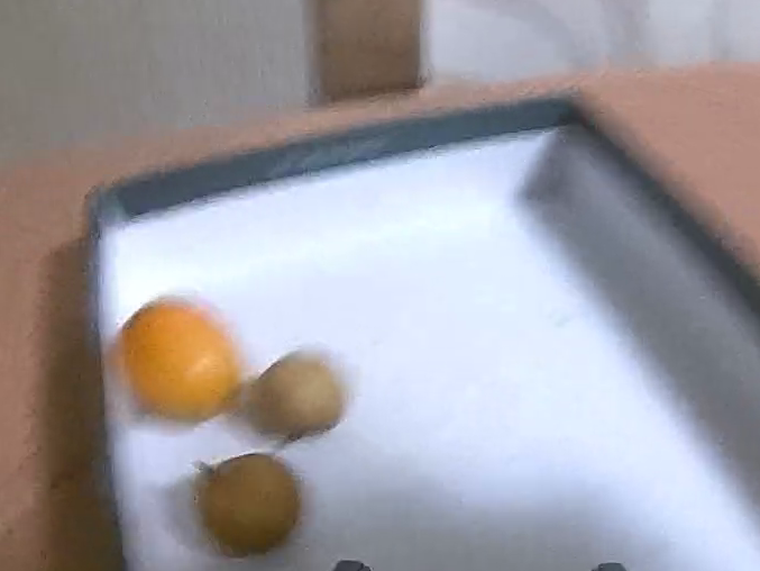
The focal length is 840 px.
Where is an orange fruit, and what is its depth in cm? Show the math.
Position in the image: (179, 359)
Opposite edges: (131, 393), (225, 330)
Span in pixels = √((225 − 131)² + (393 − 330)²) = 113 px
Physical span ≈ 3.0 cm
Distance = focal length × physical span / span in pixels = 840 × 3.0 / 113 = 22.3 cm
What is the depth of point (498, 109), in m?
0.285
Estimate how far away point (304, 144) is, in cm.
26.4
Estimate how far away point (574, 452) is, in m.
0.225
